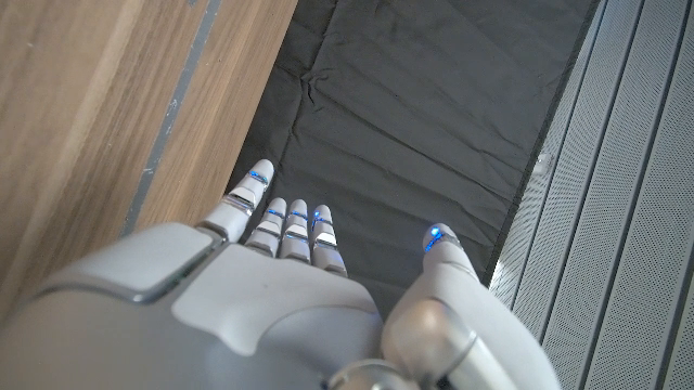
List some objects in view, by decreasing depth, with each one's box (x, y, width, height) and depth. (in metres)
perforated metal panel: [490, 1, 114, 307]; 1.524 m
perforated metal panel: [514, 1, 127, 338]; 1.340 m
black cloth: [230, 0, 361, 316]; 0.690 m

